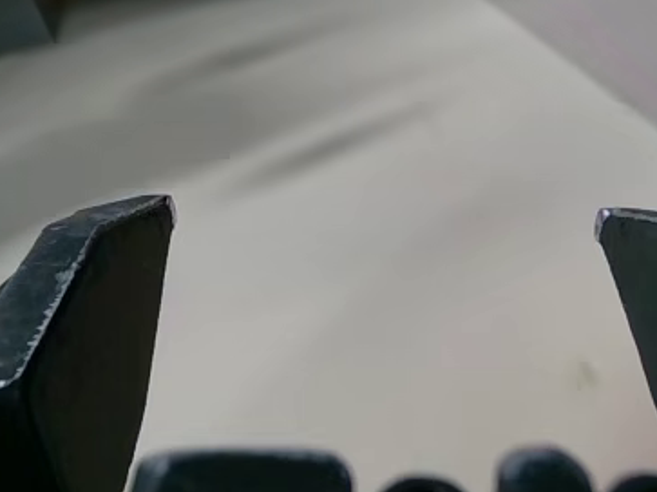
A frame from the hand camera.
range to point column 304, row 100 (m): 0.357
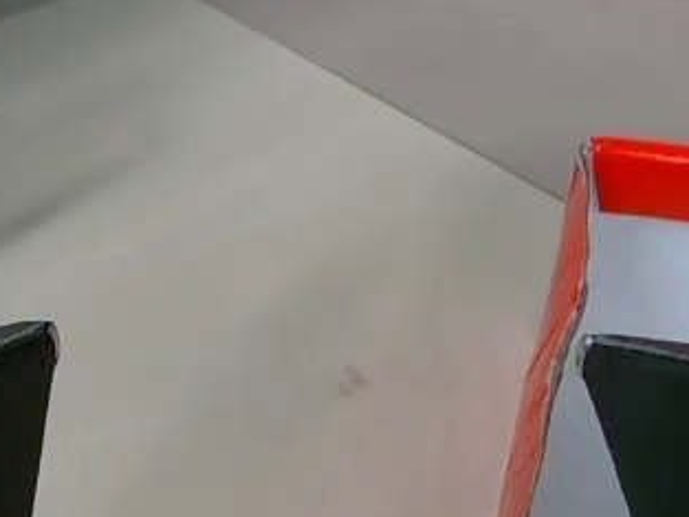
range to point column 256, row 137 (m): 0.357
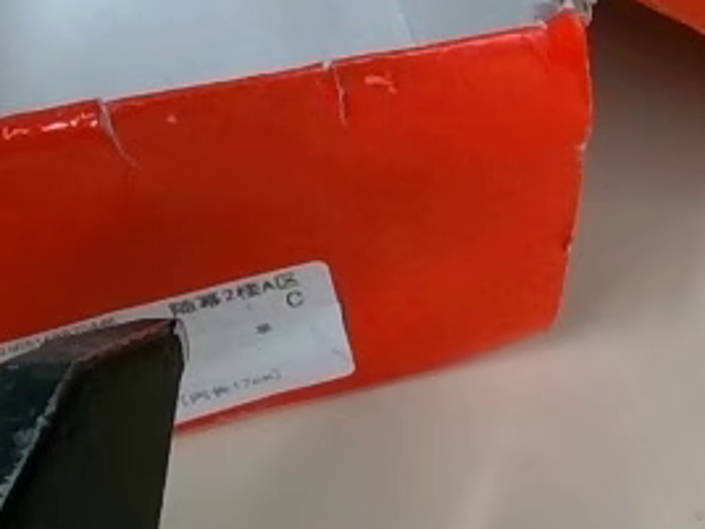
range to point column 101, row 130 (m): 0.142
